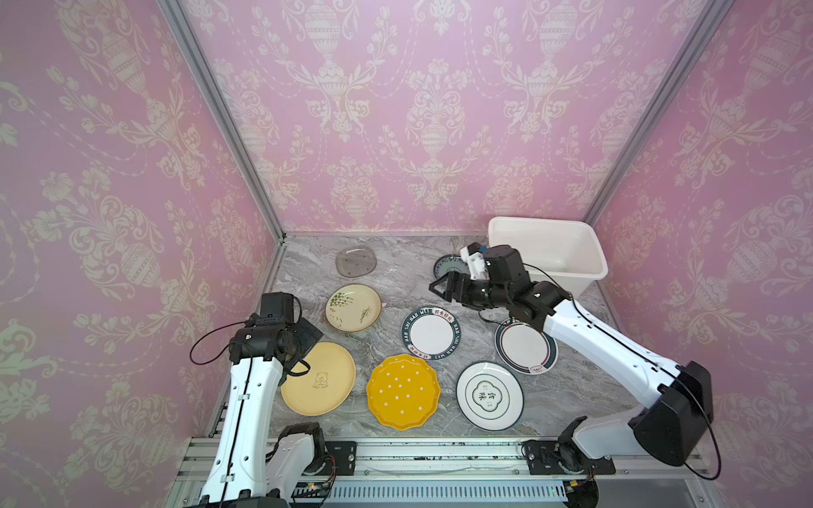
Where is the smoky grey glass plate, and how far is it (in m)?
(353, 261), 1.151 m
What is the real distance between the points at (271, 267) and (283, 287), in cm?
16.6
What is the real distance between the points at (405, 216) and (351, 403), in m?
0.683
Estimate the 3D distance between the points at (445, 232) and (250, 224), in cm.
71.4
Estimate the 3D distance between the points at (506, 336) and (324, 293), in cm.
60.7
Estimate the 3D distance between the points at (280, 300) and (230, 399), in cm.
18.7
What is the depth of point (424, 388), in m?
0.854
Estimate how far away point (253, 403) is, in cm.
44.5
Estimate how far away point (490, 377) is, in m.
0.874
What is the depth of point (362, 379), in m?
0.880
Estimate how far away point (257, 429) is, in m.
0.423
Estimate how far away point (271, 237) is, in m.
1.236
